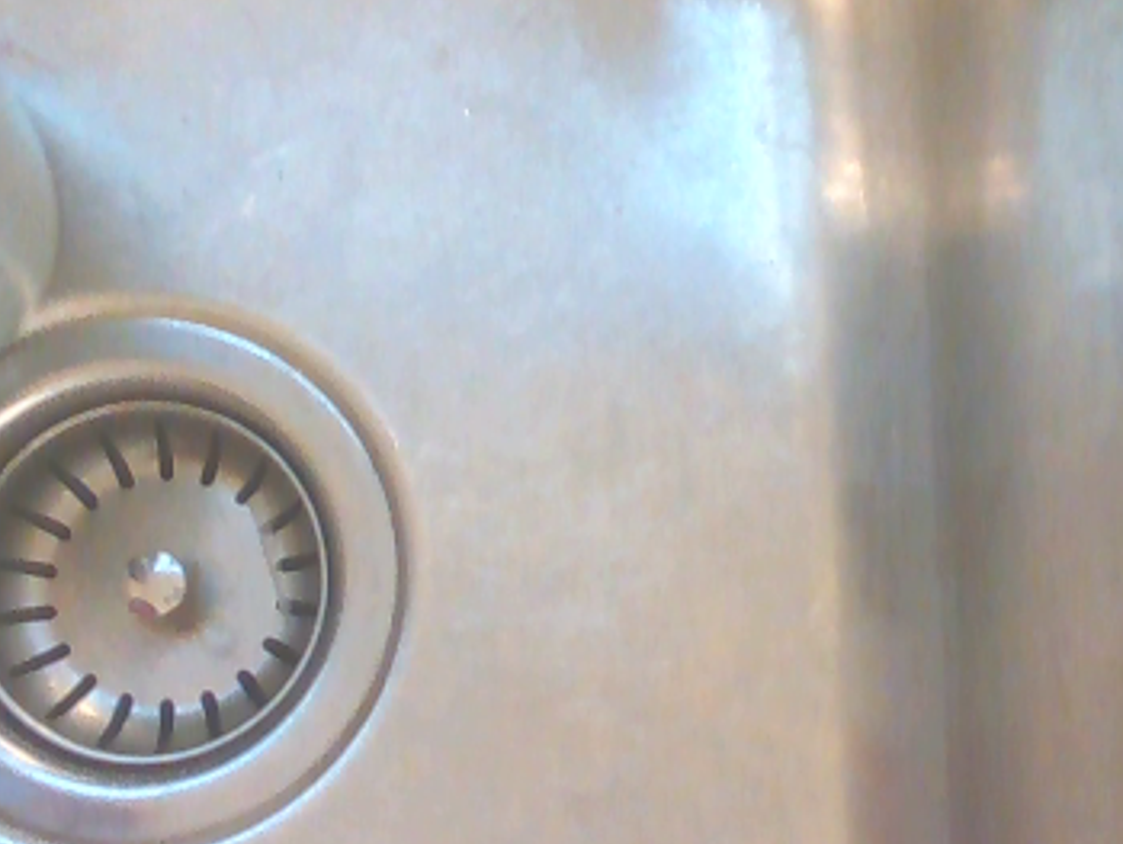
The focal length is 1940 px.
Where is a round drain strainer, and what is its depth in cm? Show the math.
Location: (142, 559)
Endpoints: (144, 402), (144, 762)
Span in the image = 762 - 402 = 360 px
Actual span ≈ 7.7 cm
Depth = focal length · actual span / span in the image = 1940 · 7.7 / 360 = 41.5 cm
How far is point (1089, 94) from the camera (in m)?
0.290
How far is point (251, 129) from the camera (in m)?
0.412
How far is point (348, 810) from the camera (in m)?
0.405
